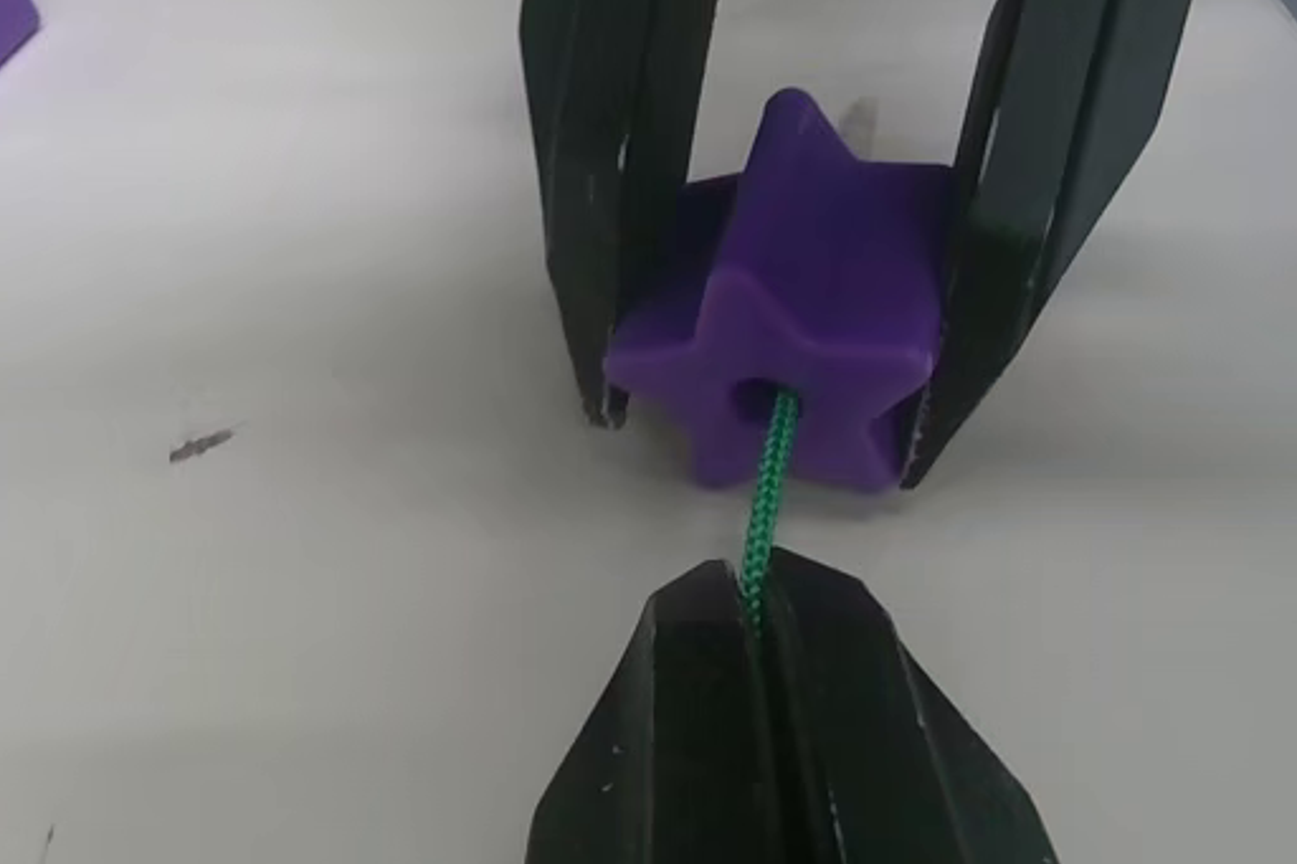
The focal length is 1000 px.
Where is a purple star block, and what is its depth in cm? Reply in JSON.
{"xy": [799, 282], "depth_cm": 9.4}
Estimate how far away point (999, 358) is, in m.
0.096
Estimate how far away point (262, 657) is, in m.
0.106
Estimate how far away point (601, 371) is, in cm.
10.7
